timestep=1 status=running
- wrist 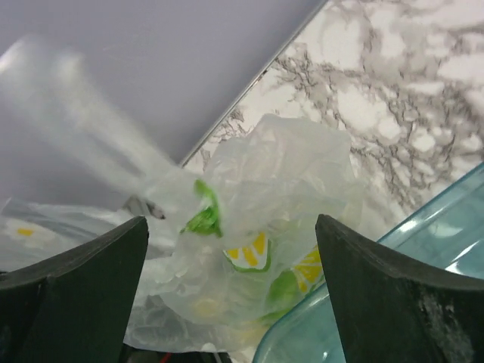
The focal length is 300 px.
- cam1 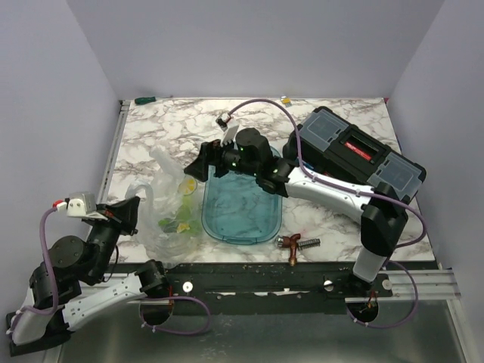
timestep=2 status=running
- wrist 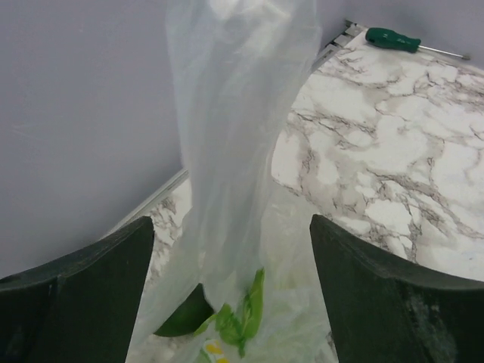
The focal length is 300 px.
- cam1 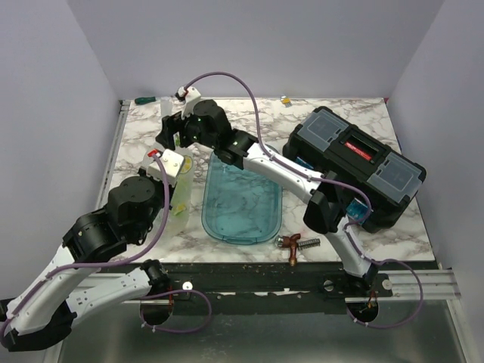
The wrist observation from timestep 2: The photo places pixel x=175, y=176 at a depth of 54.4 centimetres.
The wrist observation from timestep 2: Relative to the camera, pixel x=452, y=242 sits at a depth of 34.5 centimetres.
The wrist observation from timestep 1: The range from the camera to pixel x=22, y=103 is 43.4 centimetres.
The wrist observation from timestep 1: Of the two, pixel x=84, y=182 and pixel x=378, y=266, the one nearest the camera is pixel x=378, y=266.
